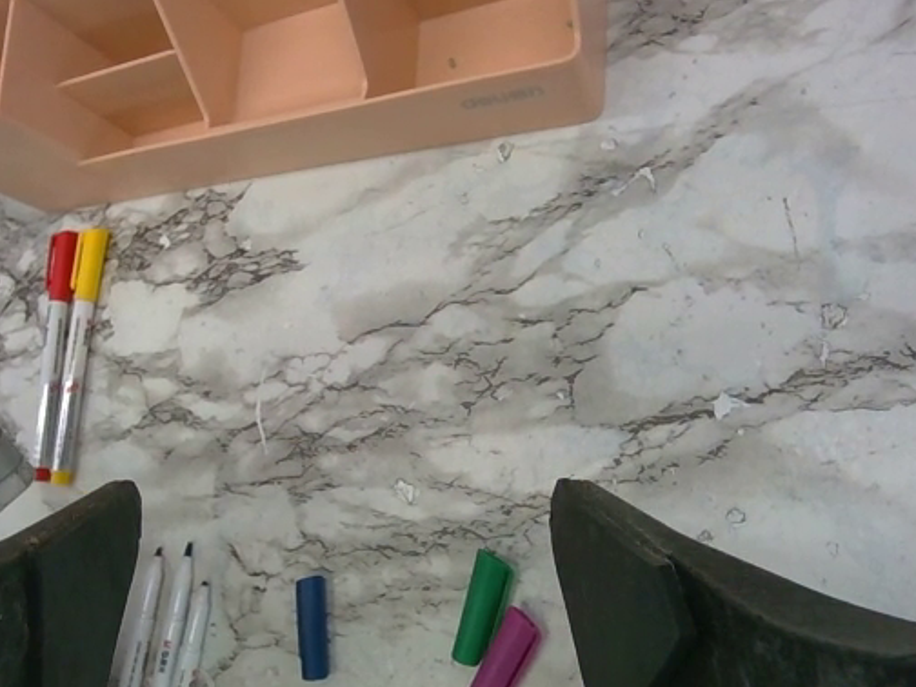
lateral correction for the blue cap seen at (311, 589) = 2.0 centimetres to the left
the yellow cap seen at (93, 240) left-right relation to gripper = left
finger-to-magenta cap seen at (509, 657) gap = 13.7 centimetres
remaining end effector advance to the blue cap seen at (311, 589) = 4.9 centimetres
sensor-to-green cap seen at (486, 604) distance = 26.0 centimetres
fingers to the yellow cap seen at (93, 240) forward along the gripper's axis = 23.7 centimetres
